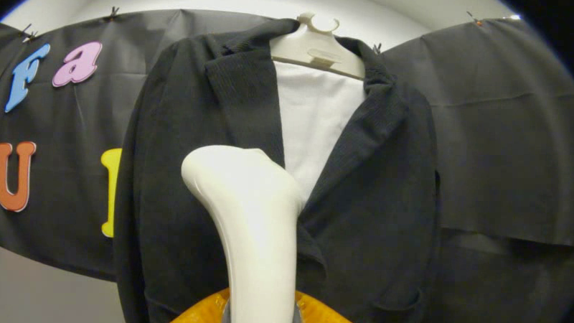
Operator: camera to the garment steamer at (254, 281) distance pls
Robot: 9.6 cm or so.
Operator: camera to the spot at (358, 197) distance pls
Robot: 22.3 cm or so.
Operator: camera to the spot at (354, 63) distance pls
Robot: 28.5 cm or so.
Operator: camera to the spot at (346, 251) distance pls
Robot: 20.8 cm or so.
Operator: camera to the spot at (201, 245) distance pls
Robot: 18.0 cm or so.
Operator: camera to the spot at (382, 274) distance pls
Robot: 21.1 cm or so.
